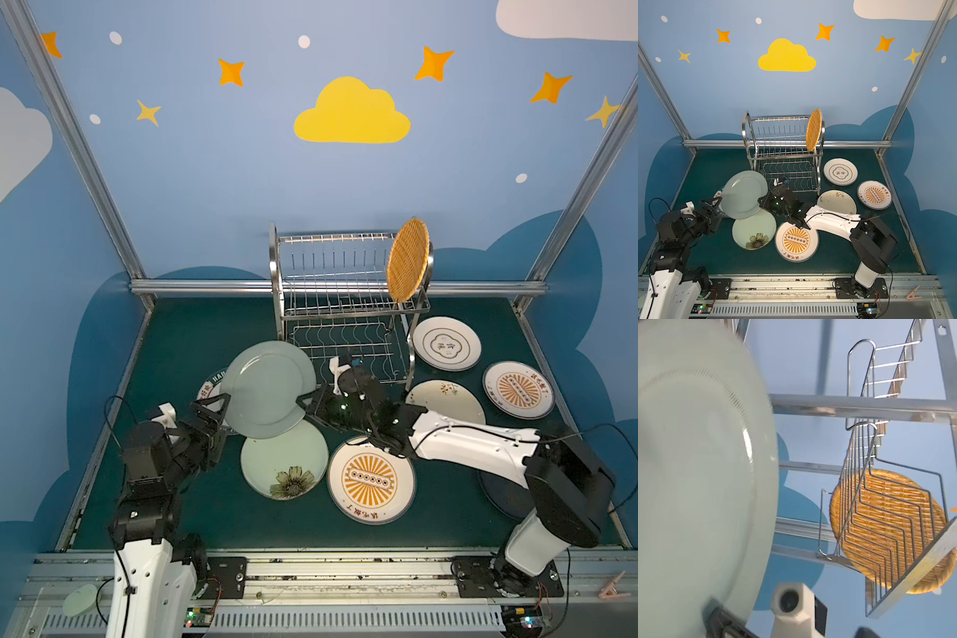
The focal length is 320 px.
The point at (855, 593) lies at roughly 0.95 m from the camera.
Of the point at (720, 633) and the point at (733, 359), the more remote from the camera is the point at (720, 633).
From the lens, the point at (667, 350) is about 0.14 m away.
The distance from the camera to the point at (701, 452) is 0.20 m.
By my estimate, the point at (668, 328) is 0.13 m from the camera.
The distance of the point at (701, 452) from the point at (720, 633) is about 0.11 m.
